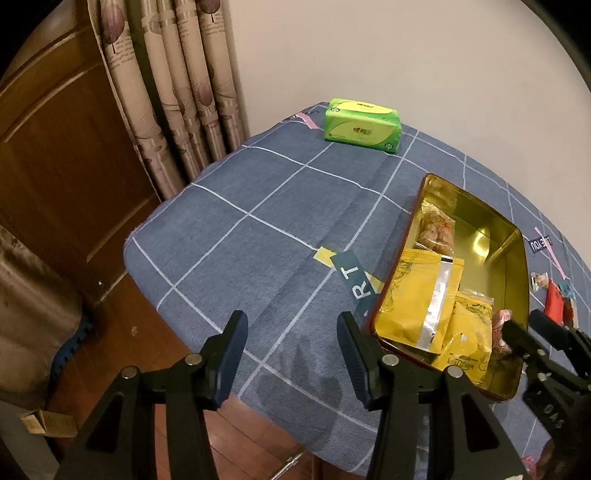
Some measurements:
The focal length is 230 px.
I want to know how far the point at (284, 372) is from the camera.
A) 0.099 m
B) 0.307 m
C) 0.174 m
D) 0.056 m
C
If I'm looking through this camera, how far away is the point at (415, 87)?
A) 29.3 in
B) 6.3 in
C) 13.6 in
C
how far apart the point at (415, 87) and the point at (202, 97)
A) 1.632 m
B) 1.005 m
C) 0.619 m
C
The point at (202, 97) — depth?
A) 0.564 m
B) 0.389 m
A
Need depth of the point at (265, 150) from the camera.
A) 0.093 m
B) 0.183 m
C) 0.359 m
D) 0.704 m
C
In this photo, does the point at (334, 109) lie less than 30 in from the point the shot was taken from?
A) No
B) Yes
B
